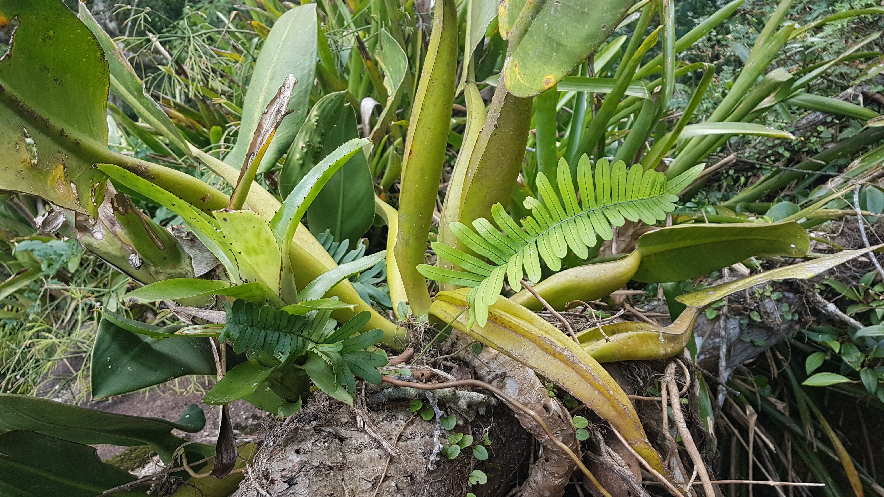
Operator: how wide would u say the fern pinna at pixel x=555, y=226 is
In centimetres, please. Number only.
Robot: 7.4
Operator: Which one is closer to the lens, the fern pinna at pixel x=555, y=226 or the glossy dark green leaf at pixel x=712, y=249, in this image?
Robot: fern pinna
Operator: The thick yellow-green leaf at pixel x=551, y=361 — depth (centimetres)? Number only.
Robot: 43.2
